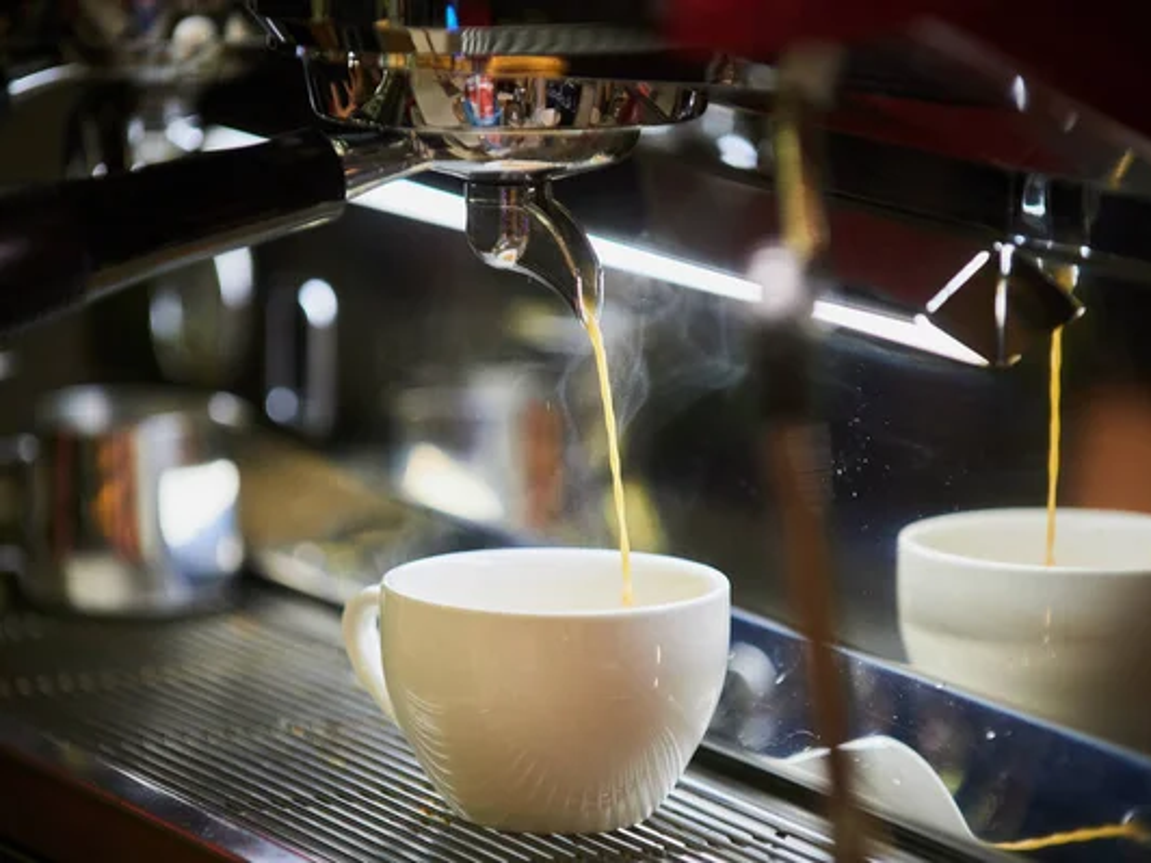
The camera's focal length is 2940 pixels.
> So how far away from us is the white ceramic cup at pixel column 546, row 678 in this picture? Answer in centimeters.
65.5 cm
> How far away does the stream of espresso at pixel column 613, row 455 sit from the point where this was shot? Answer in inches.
26.8 in
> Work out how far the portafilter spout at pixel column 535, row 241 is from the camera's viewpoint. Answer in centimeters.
68.2 cm
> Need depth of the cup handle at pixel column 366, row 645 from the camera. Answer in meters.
0.716 m
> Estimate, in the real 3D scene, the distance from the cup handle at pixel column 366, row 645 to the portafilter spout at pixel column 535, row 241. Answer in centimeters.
11.1 cm
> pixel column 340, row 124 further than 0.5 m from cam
yes
